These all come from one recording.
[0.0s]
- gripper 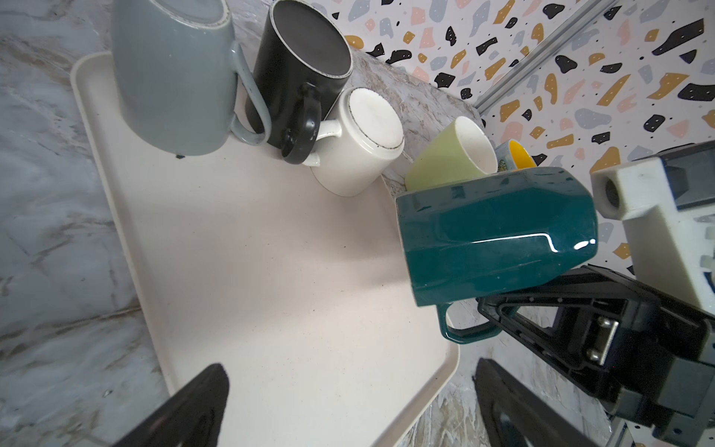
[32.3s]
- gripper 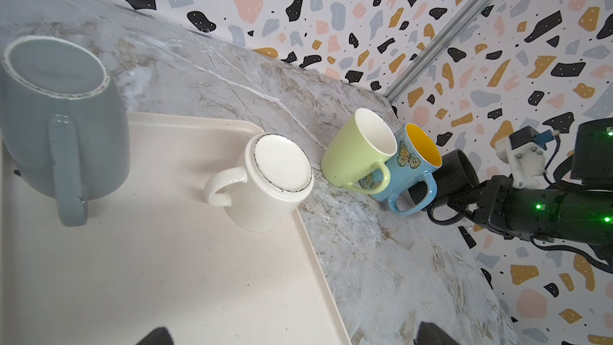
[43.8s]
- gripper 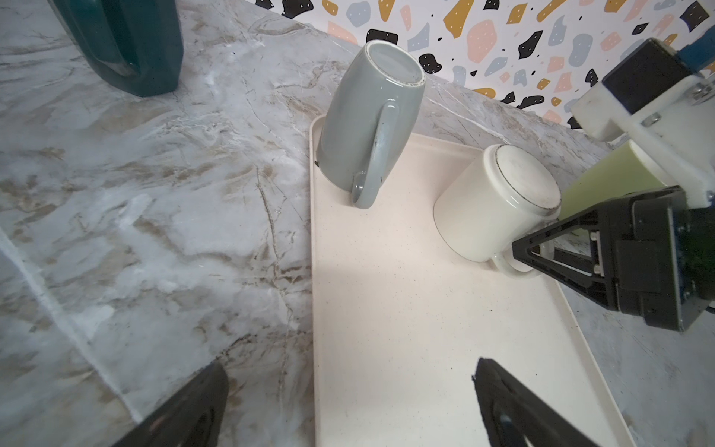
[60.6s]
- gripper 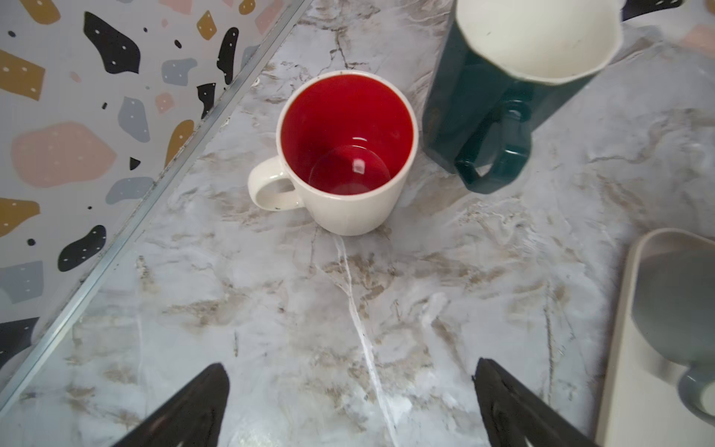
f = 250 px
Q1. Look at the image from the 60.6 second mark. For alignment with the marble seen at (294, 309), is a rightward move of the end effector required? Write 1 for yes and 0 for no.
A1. 0

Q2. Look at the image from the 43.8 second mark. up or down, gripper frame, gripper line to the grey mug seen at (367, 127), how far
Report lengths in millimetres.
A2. up by 68

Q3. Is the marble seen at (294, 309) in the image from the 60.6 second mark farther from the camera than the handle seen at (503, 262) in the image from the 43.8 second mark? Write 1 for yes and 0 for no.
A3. 0

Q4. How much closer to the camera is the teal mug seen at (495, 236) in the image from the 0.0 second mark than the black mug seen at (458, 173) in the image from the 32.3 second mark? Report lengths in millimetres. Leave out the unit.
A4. 266

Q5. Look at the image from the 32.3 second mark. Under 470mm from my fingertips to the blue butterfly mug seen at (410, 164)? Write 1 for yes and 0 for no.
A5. 1

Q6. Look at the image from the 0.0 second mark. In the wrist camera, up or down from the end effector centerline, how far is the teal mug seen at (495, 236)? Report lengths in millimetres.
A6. up by 20

